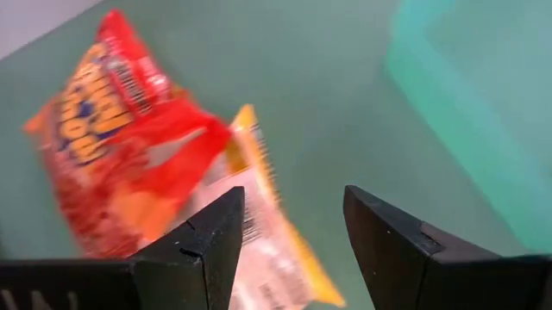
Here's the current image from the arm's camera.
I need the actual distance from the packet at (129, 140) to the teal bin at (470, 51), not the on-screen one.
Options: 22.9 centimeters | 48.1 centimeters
22.9 centimeters
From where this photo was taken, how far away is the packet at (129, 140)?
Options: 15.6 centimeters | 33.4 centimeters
15.6 centimeters
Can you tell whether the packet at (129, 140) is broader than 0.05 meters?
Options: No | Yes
Yes
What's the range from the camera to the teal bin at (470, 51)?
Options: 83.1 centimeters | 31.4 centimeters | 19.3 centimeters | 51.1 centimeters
19.3 centimeters
